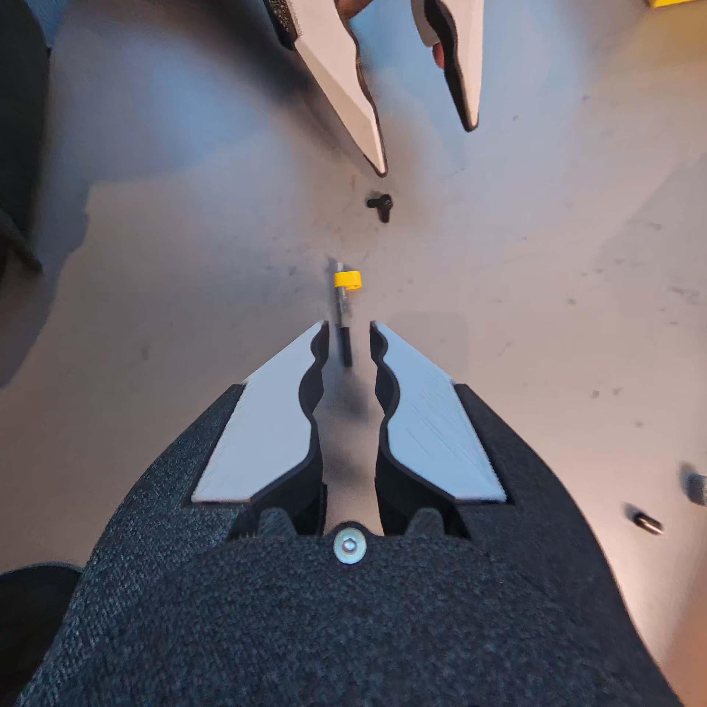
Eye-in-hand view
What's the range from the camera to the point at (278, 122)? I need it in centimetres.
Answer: 19.5 cm
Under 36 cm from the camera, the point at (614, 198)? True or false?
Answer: true
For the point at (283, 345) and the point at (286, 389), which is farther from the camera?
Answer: the point at (283, 345)
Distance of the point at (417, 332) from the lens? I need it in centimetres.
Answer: 17.2 cm
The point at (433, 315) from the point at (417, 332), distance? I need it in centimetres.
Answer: 1.5 cm
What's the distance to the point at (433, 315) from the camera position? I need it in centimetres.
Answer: 17.4 cm
